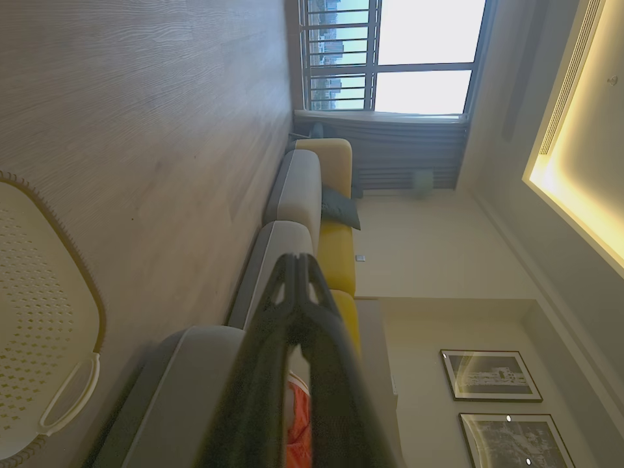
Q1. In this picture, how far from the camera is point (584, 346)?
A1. 2.55 m

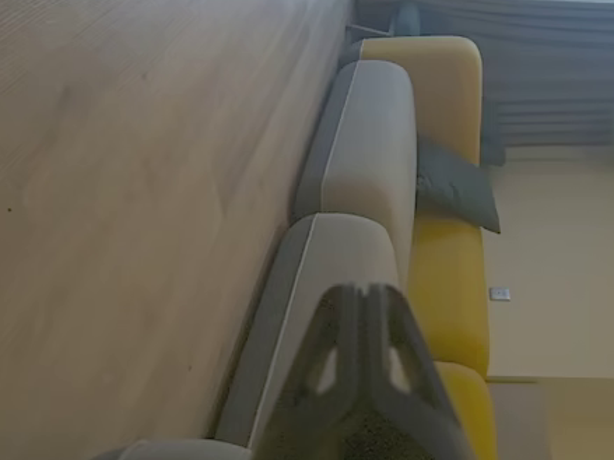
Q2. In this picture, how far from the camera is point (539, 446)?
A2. 2.39 m

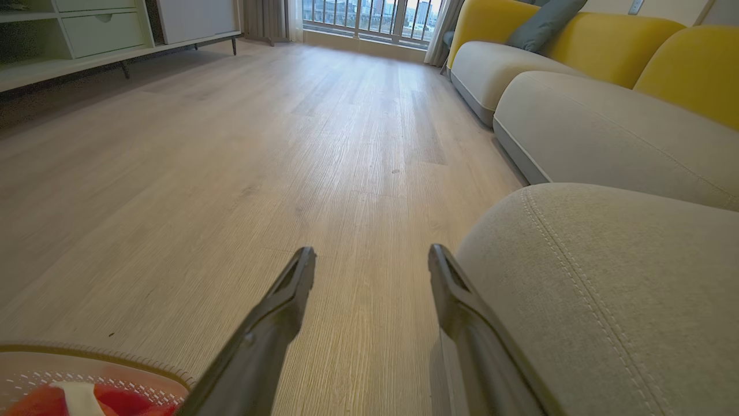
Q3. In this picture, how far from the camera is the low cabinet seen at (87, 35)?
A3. 1.06 m

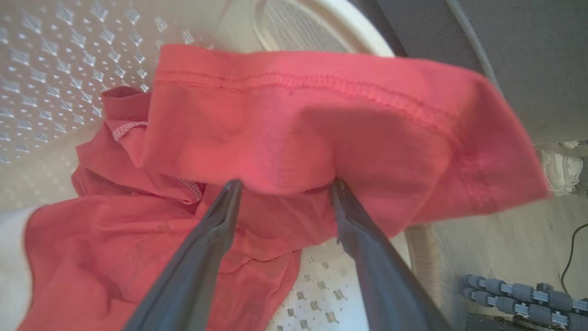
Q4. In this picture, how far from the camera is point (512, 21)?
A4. 0.21 m

